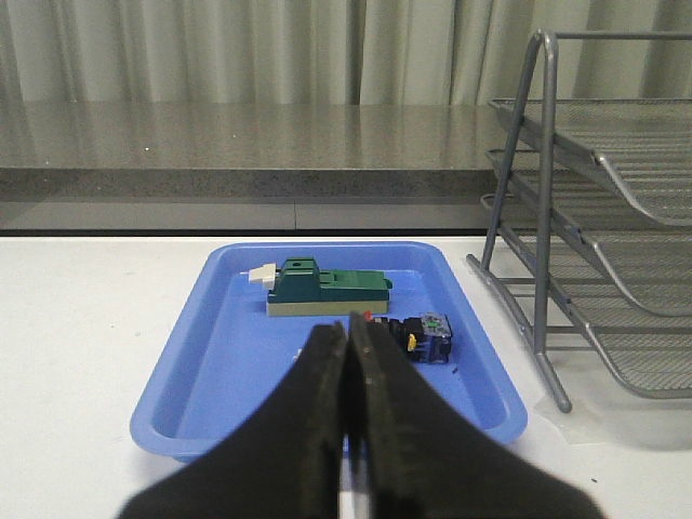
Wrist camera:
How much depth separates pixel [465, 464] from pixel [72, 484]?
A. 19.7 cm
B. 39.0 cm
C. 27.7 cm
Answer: C
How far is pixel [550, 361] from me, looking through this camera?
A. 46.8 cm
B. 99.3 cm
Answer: A
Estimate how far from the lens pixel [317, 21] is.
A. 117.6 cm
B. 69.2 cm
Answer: A
